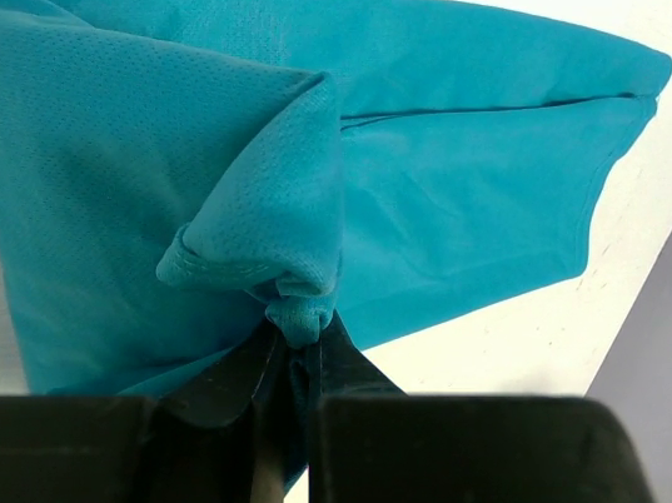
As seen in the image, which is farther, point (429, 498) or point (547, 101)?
point (547, 101)

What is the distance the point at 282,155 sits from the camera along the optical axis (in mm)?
115

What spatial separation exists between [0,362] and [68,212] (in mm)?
91

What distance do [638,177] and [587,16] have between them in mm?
217

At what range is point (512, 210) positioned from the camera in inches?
13.83

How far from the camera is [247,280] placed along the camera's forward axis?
0.383 feet

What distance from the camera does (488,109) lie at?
287 mm

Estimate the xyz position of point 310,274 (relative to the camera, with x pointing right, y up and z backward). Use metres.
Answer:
(-0.006, -0.005, -0.114)

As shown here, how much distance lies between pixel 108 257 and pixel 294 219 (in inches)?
2.49

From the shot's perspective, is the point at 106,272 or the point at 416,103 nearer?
the point at 106,272

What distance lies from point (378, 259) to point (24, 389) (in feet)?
0.60

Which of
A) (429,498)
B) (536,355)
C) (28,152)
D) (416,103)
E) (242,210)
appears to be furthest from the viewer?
(536,355)

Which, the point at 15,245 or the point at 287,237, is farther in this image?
the point at 15,245

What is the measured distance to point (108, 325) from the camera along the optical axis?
0.484 feet

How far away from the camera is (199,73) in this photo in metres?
0.13

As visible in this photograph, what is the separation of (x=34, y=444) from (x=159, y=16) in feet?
0.54

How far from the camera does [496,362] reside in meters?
0.46

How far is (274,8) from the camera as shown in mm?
187

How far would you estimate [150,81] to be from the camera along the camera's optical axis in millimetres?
128

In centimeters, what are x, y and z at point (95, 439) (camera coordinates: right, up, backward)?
(-1.6, -1.3, -3.2)

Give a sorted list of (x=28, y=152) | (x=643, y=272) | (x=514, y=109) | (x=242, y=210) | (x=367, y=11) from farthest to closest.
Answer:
(x=643, y=272), (x=514, y=109), (x=367, y=11), (x=28, y=152), (x=242, y=210)

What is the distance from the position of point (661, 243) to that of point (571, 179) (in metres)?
0.30

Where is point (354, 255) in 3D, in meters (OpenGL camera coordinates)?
(0.010, -0.002, -0.271)
